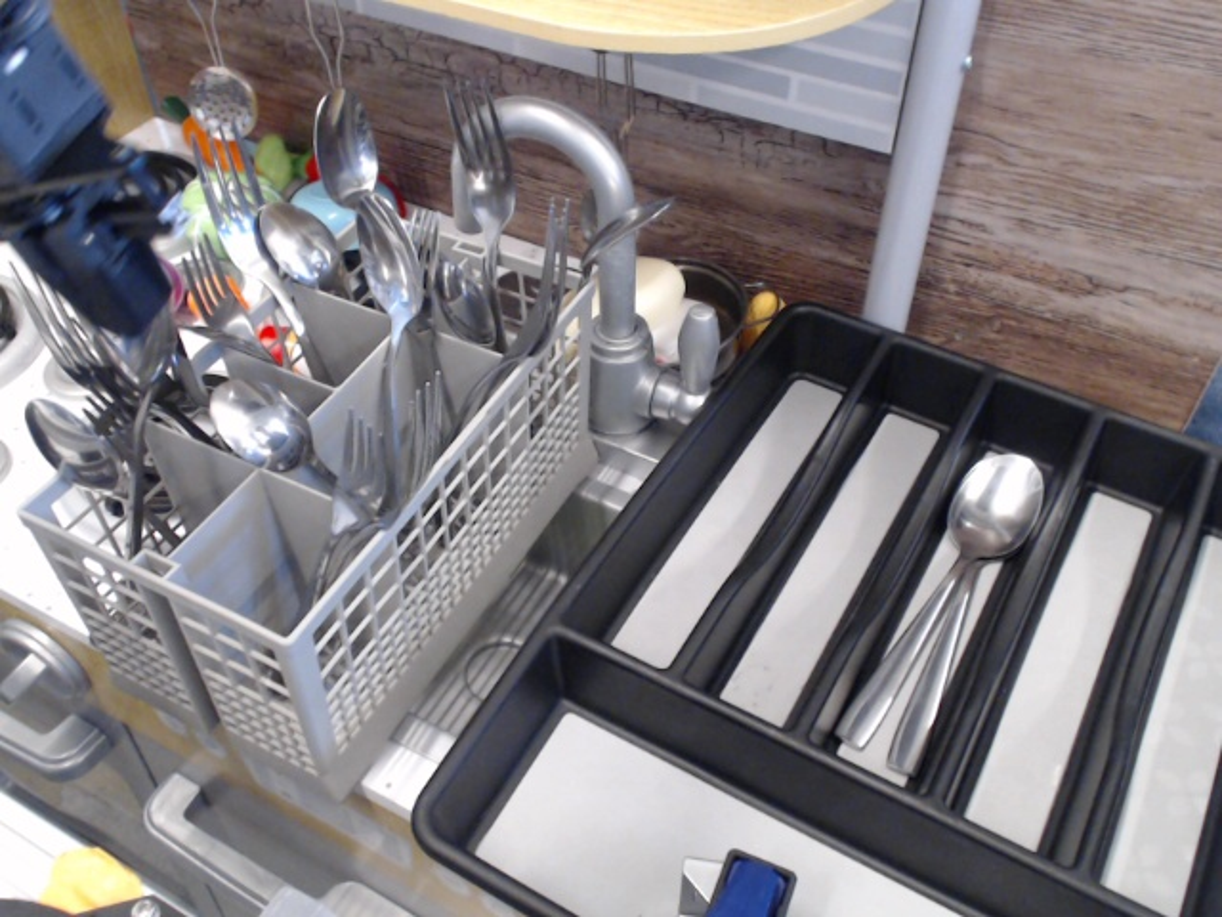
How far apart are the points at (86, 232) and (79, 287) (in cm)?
3.8
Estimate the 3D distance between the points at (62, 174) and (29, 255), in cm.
4.2
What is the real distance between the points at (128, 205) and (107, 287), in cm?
3.3
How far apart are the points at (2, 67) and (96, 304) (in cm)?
9.1
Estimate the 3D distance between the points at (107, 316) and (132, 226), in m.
0.056
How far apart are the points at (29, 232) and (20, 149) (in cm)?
3.7
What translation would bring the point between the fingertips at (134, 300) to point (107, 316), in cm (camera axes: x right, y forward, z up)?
-0.8, -0.4, -0.6
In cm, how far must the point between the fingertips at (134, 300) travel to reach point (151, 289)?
1.3
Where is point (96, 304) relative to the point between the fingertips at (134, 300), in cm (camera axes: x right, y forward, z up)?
-1.0, -0.9, -0.3
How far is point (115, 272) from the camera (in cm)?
39.6
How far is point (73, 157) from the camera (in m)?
0.377
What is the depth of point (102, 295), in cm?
40.7
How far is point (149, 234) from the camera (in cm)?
38.4
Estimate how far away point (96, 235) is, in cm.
38.7
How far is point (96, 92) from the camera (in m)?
0.389
